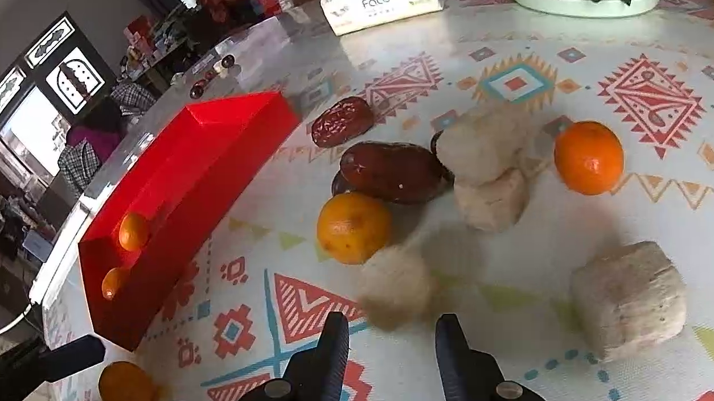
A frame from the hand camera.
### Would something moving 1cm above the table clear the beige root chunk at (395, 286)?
Nope

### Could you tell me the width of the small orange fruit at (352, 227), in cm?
About 3.1cm

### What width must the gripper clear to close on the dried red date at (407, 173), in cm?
About 2.5cm

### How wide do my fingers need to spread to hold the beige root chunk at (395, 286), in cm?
About 2.8cm

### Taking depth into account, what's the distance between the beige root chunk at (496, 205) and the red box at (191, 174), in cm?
About 30.3cm

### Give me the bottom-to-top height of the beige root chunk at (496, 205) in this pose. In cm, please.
About 2.1cm

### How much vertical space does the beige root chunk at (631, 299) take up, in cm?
About 3.4cm

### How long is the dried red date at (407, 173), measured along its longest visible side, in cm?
About 4.6cm

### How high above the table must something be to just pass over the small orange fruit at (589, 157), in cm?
About 2.8cm

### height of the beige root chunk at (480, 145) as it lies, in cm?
About 4.4cm

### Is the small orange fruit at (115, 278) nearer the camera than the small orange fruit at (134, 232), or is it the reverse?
The small orange fruit at (115, 278)

